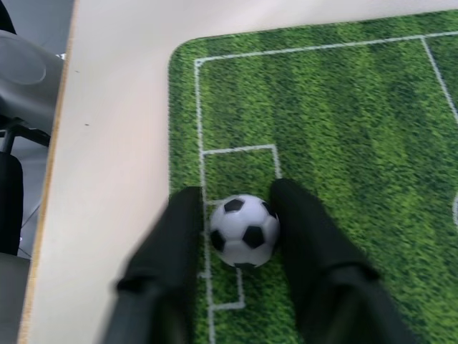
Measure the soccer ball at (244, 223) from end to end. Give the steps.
Real size ≈ 2.2 cm
Edges: (244, 195), (244, 267)
Size in pixels = 267 − 195 = 72 px
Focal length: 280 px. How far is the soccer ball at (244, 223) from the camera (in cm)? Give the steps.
Depth = focal length × real size ÷ size in pixels = 280 × 2.2 ÷ 72 = 8.6 cm
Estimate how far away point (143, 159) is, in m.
0.120
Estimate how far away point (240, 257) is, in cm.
8.3
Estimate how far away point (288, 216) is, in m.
0.079
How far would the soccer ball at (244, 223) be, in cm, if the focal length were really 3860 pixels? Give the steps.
Depth = focal length × real size ÷ size in pixels = 3860 × 2.2 ÷ 72 = 117.9 cm
